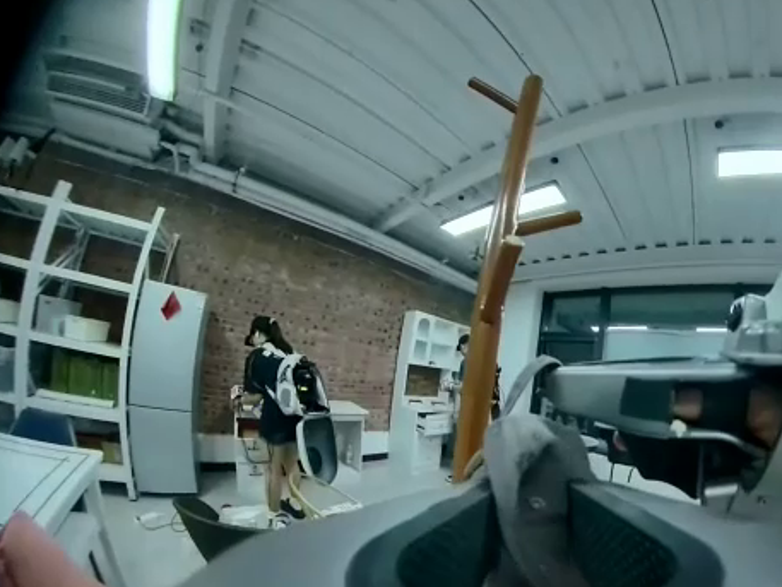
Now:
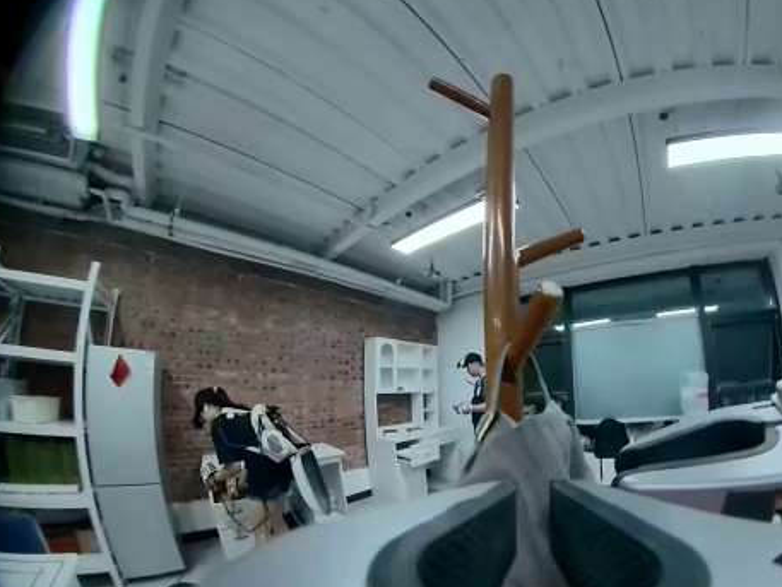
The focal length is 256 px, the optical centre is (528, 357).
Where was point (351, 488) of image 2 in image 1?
[369, 448]
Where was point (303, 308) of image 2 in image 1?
[352, 274]
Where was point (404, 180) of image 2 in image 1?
[460, 165]
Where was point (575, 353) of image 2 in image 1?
[607, 355]
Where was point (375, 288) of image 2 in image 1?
[421, 264]
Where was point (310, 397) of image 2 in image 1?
[346, 358]
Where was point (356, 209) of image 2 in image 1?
[412, 188]
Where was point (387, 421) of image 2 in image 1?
[414, 392]
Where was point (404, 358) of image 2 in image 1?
[439, 335]
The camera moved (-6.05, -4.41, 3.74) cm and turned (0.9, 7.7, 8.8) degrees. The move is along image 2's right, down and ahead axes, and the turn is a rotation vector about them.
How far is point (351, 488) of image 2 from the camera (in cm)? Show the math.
Same point in image 1: (369, 448)
Lens distortion: too large to triangulate
Estimated depth ≈ 227.6 cm
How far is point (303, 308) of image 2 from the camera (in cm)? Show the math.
Same point in image 1: (352, 274)
Lens distortion: too large to triangulate
Estimated depth ≈ 207.6 cm
